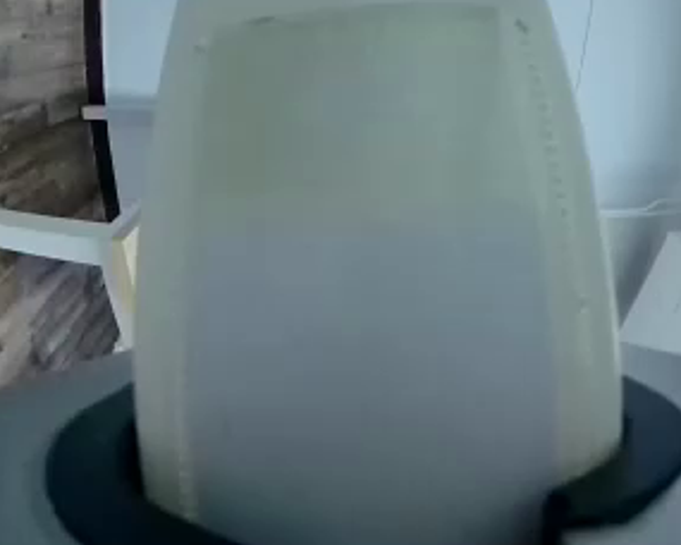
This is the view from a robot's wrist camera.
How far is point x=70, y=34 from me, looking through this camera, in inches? 40.7 inches
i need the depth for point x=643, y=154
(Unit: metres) 1.501 metres
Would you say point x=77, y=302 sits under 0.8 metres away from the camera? no
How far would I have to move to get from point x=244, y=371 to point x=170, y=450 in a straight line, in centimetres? 2.8 centimetres
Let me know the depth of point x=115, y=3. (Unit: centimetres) 105.7 centimetres
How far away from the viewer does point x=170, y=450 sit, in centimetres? 8.2 centimetres
